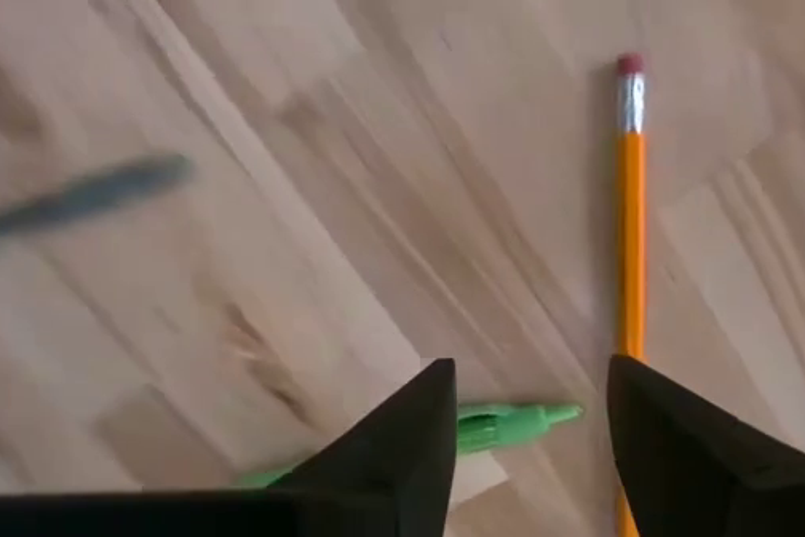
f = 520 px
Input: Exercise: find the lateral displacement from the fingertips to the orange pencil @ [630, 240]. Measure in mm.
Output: 34 millimetres to the right, roughly.
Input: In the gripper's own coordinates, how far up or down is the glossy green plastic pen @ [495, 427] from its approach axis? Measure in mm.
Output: The gripper should go 50 millimetres down.
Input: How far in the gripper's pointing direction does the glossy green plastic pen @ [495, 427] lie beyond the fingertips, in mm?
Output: 51 millimetres.
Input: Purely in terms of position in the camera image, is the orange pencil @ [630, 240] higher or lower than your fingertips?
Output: The orange pencil @ [630, 240] is higher in the camera image.
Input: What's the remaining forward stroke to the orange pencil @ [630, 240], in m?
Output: 0.053 metres more.
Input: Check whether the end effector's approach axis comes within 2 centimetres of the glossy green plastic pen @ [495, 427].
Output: No.
